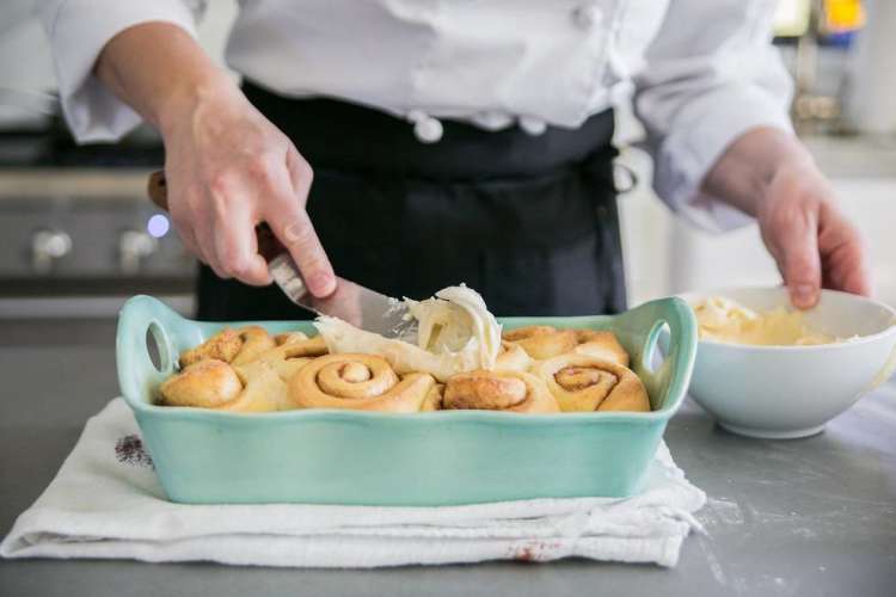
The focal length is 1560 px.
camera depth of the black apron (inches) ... 51
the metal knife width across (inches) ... 1
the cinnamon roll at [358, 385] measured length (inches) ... 3
